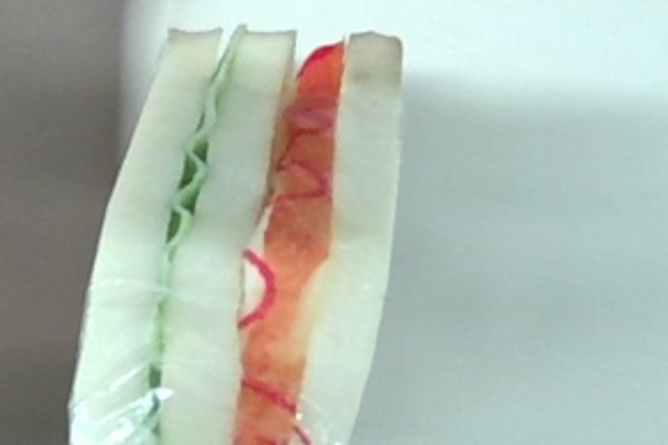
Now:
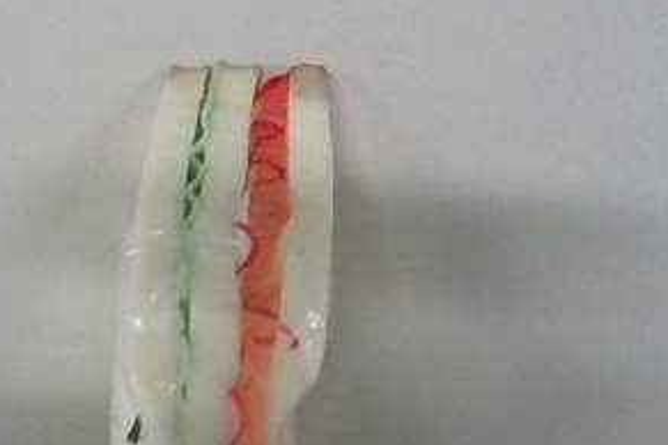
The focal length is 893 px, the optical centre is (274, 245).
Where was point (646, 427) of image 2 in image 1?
out of view
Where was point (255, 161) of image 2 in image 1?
moved
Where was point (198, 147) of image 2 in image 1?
moved
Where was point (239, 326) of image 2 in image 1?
moved
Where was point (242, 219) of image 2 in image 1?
moved
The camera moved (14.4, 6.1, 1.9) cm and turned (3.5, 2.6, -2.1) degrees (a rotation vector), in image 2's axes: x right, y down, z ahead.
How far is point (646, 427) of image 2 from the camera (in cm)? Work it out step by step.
Same point in image 1: out of view, so can't triangulate
Depth ≈ 29.0 cm
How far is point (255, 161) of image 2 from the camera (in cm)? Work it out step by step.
Same point in image 1: it moved, so can't triangulate
Depth ≈ 23.1 cm
